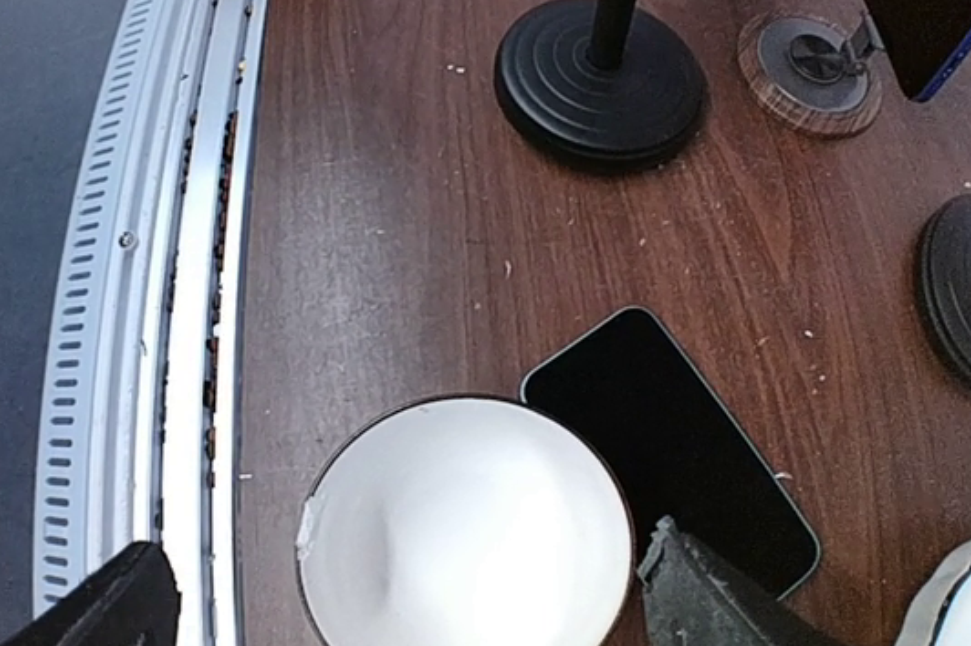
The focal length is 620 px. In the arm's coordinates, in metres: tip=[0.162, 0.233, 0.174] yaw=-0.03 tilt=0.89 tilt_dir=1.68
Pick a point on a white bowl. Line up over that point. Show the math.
White bowl: at (462, 550)
Spot straight below the gripper: (468, 556)
Error right in the picture ≈ -0.001 m
Error up in the picture ≈ 0.002 m
Picture right, in the arm's axes = (cos(yaw), sin(yaw)) = (cos(-0.03), sin(-0.03)) = (1.000, -0.030)
Picture up, in the arm's axes = (-sin(yaw), cos(yaw)) = (0.030, 1.000)
Move = error right × picture right + error up × picture up = -0.001 × (1.000, -0.030) + 0.002 × (0.030, 1.000) = (-0.001, 0.002) m
Goal = tip + move = (0.162, 0.233) + (-0.001, 0.002) = (0.161, 0.235) m
Distance to move = √((-0.001)² + 0.002²) = 0.002 m
Already lined up (within 0.02 m)? 0.002 < 0.02, so yes
